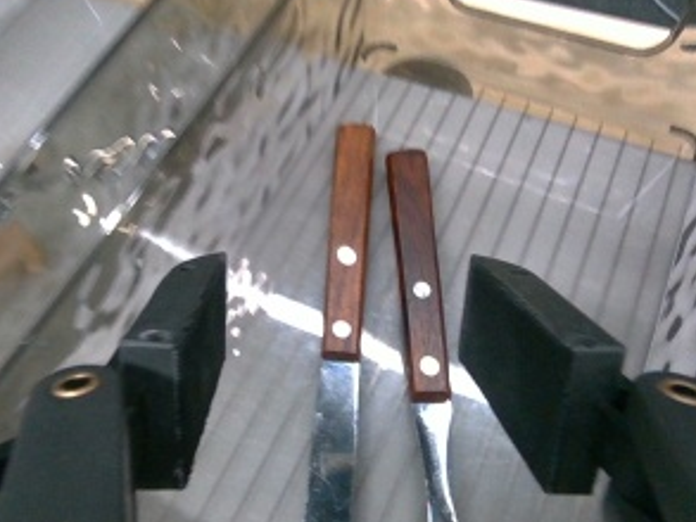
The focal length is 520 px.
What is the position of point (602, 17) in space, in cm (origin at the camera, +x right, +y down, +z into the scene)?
(9.3, -9.0, 19.9)

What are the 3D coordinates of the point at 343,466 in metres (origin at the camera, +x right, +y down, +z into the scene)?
(-0.002, 0.065, 0.164)

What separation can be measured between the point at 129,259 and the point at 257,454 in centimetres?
7.9

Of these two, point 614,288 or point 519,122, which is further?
point 519,122

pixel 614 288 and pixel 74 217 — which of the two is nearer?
pixel 74 217

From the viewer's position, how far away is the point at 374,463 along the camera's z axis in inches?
6.68

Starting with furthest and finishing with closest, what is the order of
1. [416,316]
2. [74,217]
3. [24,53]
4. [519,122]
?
1. [24,53]
2. [519,122]
3. [416,316]
4. [74,217]

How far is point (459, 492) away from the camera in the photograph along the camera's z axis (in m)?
0.167

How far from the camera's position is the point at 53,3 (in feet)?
0.877

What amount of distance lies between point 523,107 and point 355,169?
3.32 inches

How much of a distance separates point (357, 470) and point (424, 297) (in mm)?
61

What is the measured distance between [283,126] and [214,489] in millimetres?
131

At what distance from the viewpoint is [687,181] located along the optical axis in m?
0.215

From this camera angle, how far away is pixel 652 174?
21.7cm

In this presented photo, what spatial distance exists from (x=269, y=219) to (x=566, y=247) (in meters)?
0.114

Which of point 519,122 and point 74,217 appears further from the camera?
point 519,122

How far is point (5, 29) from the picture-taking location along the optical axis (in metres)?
0.259

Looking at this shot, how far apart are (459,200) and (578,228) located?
4.5 cm

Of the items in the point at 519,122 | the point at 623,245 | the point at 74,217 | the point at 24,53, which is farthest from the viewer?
the point at 24,53

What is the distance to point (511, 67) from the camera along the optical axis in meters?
0.228

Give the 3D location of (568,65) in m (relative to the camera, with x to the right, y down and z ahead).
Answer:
(0.089, -0.080, 0.218)

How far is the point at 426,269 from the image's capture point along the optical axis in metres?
0.187

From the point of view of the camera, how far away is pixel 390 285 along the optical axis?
0.196m
